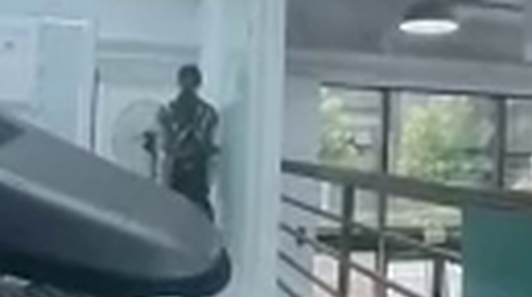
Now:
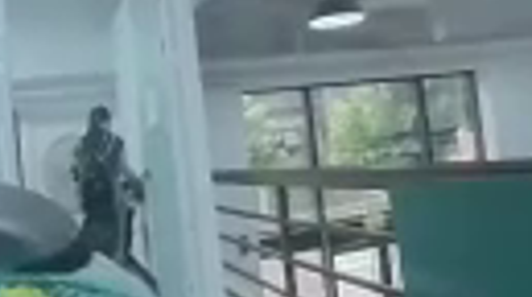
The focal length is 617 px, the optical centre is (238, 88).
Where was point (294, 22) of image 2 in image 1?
[385, 21]
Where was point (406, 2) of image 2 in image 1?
[501, 17]
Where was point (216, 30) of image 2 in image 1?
[305, 19]
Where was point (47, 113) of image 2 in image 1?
[127, 77]
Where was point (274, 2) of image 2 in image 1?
out of view
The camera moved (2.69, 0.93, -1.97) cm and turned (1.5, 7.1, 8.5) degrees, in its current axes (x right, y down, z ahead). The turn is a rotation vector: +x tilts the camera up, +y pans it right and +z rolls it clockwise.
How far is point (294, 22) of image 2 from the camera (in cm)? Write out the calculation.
Same point in image 1: (385, 21)
Lens distortion: small
Corrected for the turn = (385, 21) rotated by (-1.5, -7.1, -8.5) degrees = (296, 24)
Parallax in x = 296 - 294 = 2 px, too small to triangulate
Depth by eye ~ 520.2 cm
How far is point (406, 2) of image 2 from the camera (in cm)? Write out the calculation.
Same point in image 1: (501, 17)
Lens distortion: too large to triangulate
Depth by eye ~ 534.4 cm
